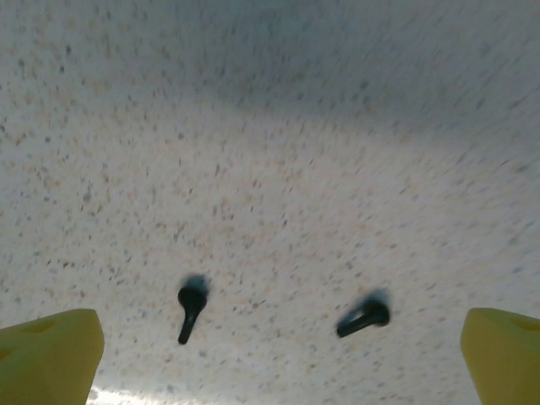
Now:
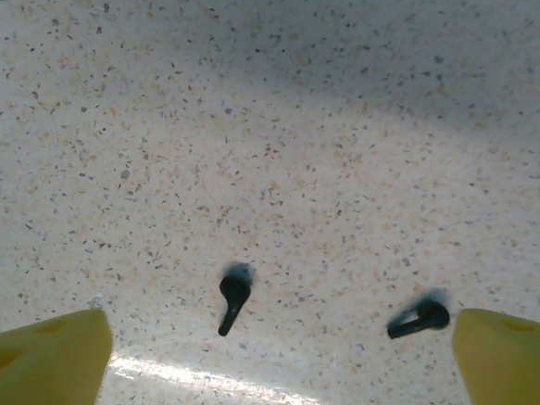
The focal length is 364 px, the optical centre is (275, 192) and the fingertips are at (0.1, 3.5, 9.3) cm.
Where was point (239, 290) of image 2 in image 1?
[196, 299]
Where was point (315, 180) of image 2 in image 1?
[261, 194]
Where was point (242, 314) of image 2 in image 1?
[200, 323]
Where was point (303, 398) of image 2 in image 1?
[262, 402]
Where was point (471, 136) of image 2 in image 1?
[398, 149]
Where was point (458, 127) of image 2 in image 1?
[385, 142]
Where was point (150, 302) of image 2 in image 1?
[113, 317]
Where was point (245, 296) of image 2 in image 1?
[202, 304]
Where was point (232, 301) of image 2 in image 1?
[190, 310]
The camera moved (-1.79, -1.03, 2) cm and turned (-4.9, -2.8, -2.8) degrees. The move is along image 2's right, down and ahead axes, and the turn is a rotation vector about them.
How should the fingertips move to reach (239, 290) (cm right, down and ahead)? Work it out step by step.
Same point in image 1: (196, 299)
Lens distortion: small
Corrected for the turn = (196, 299) rotated by (4.9, 2.8, 2.8) degrees = (212, 262)
Shift in y = 262 - 290 = -28 px
Pixels from centre = 262 - 192 = 70 px
Depth = (focal length * move down - pixels from centre * move ahead) / shift = (364 * (-1.03) - 70 * 2) / (-28) = (-374.92 - 140) / (-28) = -514.92 / (-28) = 18.4 cm
Right of the camera = (x - centre x) * depth / focal length = (239 - 275) * 18.4 / 364 = -1.8 cm
Down from the camera = (y - centre y) * depth / focal length = (290 - 192) * 18.4 / 364 = 5.0 cm
From the fingertips = (right, down, depth) - fingertips = (-1.8, 5.0, 18.4) - (0.1, 3.5, 9.3) = (-1.9, 1.5, 9.1) cm
Between the fingers? no
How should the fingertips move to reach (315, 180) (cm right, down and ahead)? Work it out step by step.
Same point in image 1: (261, 194)
Lens distortion: small
Corrected for the turn = (261, 194) rotated by (4.9, 2.8, 2.8) degrees = (279, 163)
Shift in x = 279 - 315 = -36 px
Pixels from centre = 279 - 275 = 4 px
Depth = (focal length * move right - pixels from centre * move ahead) / shift = (364 * (-1.79) - 4 * 2) / (-36) = (-651.56 - 8) / (-36) = -659.56 / (-36) = 18.3 cm
Right of the camera = (x - centre x) * depth / focal length = (315 - 275) * 18.3 / 364 = 2.0 cm
Down from the camera = (y - centre y) * depth / focal length = (180 - 192) * 18.3 / 364 = -0.6 cm
From the fingertips = (right, down, depth) - fingertips = (2.0, -0.6, 18.3) - (0.1, 3.5, 9.3) = (1.9, -4.1, 9.0) cm
Between the fingers? no
